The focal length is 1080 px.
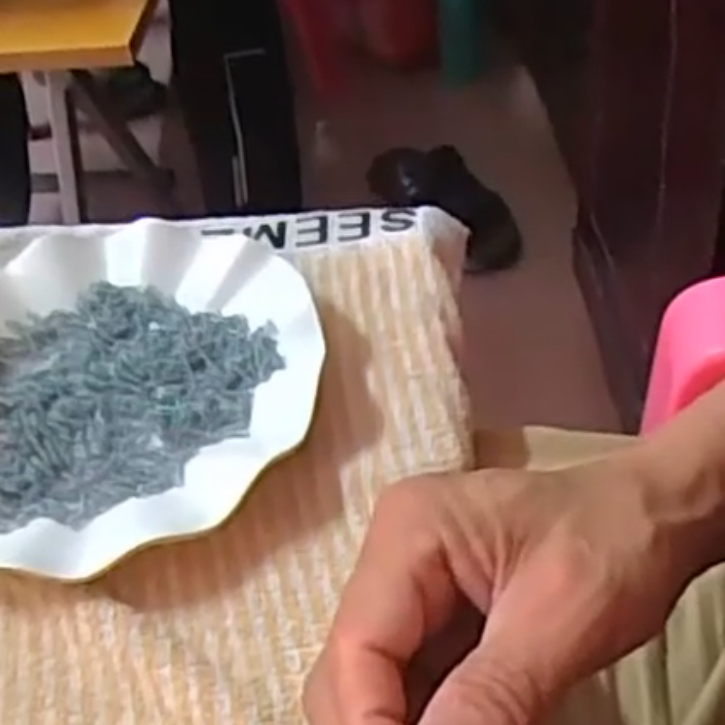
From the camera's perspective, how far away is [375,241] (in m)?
0.51

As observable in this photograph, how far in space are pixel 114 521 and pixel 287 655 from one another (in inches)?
3.25

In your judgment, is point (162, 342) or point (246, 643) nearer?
point (246, 643)

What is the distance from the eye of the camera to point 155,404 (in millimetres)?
434

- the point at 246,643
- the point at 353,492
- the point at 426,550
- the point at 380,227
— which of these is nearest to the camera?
the point at 426,550

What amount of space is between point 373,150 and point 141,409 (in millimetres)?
1033

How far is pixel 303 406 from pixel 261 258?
0.09m

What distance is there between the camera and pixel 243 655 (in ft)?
1.19

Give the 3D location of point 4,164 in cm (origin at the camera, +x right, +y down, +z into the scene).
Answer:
(-41.1, -22.8, 123.0)

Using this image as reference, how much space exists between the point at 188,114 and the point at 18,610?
990 mm

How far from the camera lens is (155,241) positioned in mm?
496

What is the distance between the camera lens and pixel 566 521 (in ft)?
0.93

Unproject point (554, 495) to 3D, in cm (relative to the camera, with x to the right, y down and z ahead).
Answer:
(5.2, 3.6, 29.3)

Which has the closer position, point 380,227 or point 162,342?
point 162,342

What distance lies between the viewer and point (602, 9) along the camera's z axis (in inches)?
49.63

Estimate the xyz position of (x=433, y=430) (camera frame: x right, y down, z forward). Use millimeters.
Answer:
(28, 26, 419)

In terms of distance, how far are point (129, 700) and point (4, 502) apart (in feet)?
0.31

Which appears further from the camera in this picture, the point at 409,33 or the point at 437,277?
the point at 409,33

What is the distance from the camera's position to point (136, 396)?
1.436 feet

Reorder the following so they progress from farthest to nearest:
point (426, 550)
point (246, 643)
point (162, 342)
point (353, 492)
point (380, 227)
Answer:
point (380, 227) → point (162, 342) → point (353, 492) → point (246, 643) → point (426, 550)

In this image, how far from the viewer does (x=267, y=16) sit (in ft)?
4.22

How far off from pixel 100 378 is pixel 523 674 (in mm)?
242

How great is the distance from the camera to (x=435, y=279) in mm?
475
